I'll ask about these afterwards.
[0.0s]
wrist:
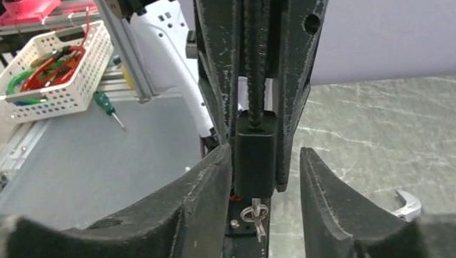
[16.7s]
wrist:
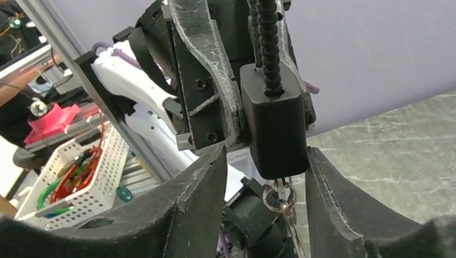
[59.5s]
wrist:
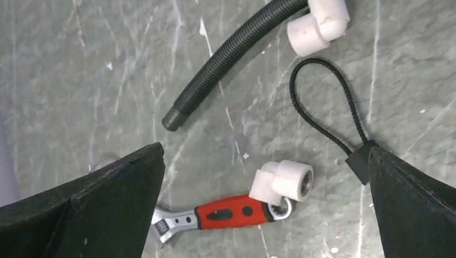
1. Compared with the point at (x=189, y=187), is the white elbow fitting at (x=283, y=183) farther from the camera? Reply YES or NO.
NO
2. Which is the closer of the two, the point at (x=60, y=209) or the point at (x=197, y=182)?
the point at (x=60, y=209)
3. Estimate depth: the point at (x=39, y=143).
27.2in
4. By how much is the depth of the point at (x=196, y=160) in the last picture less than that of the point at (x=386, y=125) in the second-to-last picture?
9.4in
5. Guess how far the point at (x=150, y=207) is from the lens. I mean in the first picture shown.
3.5in
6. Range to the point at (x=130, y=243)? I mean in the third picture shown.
4.9in
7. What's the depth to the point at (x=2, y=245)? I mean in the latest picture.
2.8in
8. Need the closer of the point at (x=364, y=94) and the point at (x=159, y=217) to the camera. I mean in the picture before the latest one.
the point at (x=159, y=217)
